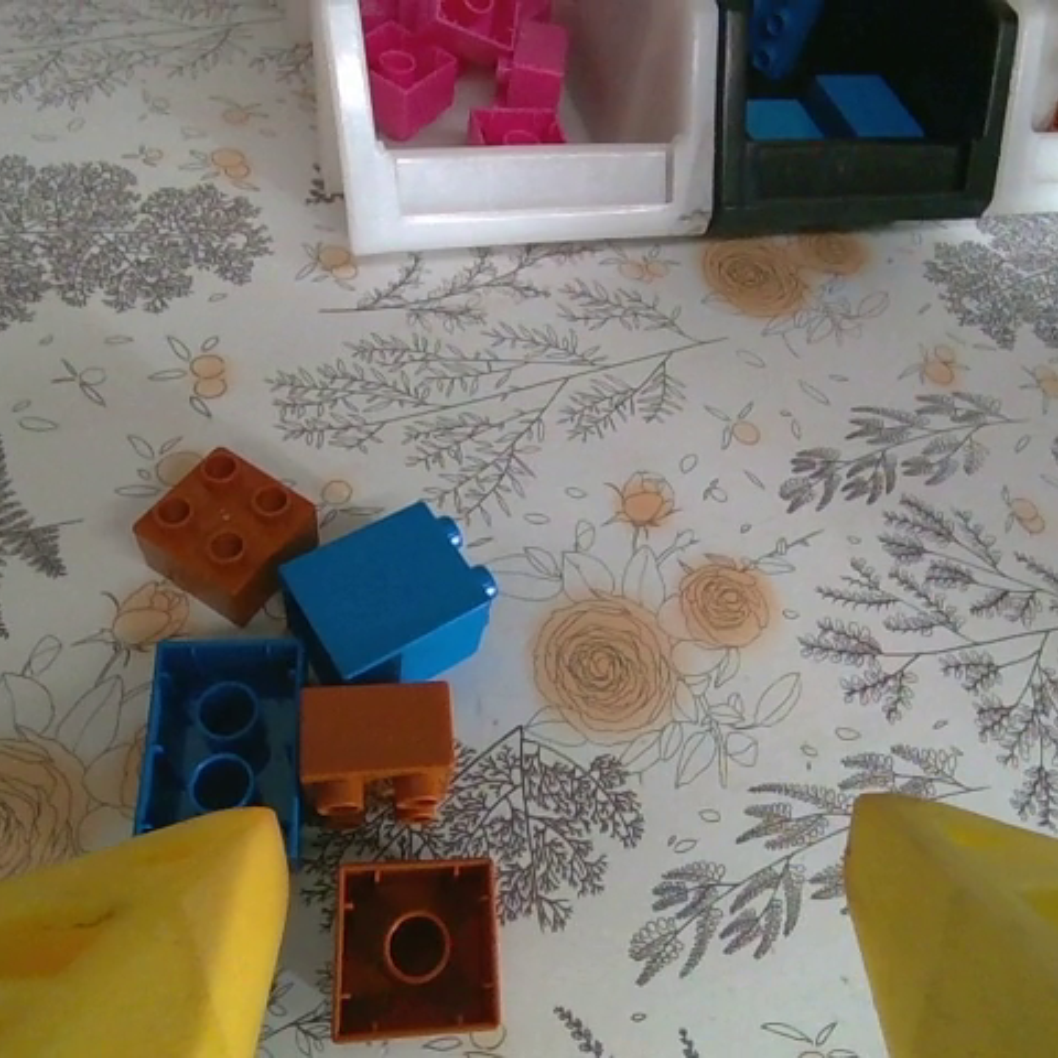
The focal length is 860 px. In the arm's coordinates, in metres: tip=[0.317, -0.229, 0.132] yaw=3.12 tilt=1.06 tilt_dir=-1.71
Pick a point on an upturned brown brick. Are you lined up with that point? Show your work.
Upturned brown brick: at (415, 951)
Where the gripper would land if it went straight down: (475, 960)
Error right in the picture ≈ -0.011 m
Error up in the picture ≈ 0.002 m
Picture right, in the arm's axes = (cos(yaw), sin(yaw)) = (cos(3.12), sin(3.12)) = (-1.000, 0.022)
Picture up, in the arm's axes = (-sin(yaw), cos(yaw)) = (-0.022, -1.000)
Move = error right × picture right + error up × picture up = -0.011 × (-1.000, 0.022) + 0.002 × (-0.022, -1.000) = (0.011, -0.002) m
Target = tip + move = (0.317, -0.229) + (0.011, -0.002) = (0.328, -0.231) m
Length of the move = √(0.011² + (-0.002)²) = 0.011 m
Lined up (within 0.02 m)? 0.011 < 0.02, so yes
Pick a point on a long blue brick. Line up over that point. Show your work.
Long blue brick: at (217, 748)
Where the gripper would land if it went straight down: (475, 960)
Error right in the picture ≈ -0.057 m
Error up in the picture ≈ 0.041 m
Picture right, in the arm's axes = (cos(yaw), sin(yaw)) = (cos(3.12), sin(3.12)) = (-1.000, 0.022)
Picture up, in the arm's axes = (-sin(yaw), cos(yaw)) = (-0.022, -1.000)
Move = error right × picture right + error up × picture up = -0.057 × (-1.000, 0.022) + 0.041 × (-0.022, -1.000) = (0.056, -0.042) m
Target = tip + move = (0.317, -0.229) + (0.056, -0.042) = (0.373, -0.271) m
Length of the move = √(0.056² + (-0.042)²) = 0.070 m
Already lined up (within 0.02 m)? 0.070 ≥ 0.02, so no
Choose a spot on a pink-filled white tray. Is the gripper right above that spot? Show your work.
Pink-filled white tray: at (523, 197)
Where the gripper would land if it went straight down: (475, 960)
Error right in the picture ≈ 0.004 m
Error up in the picture ≈ 0.212 m
Picture right, in the arm's axes = (cos(yaw), sin(yaw)) = (cos(3.12), sin(3.12)) = (-1.000, 0.022)
Picture up, in the arm's axes = (-sin(yaw), cos(yaw)) = (-0.022, -1.000)
Move = error right × picture right + error up × picture up = 0.004 × (-1.000, 0.022) + 0.212 × (-0.022, -1.000) = (-0.009, -0.212) m
Target = tip + move = (0.317, -0.229) + (-0.009, -0.212) = (0.308, -0.441) m
Length of the move = √((-0.009)² + (-0.212)²) = 0.212 m
Lined up (within 0.02 m)? 0.212 ≥ 0.02, so no
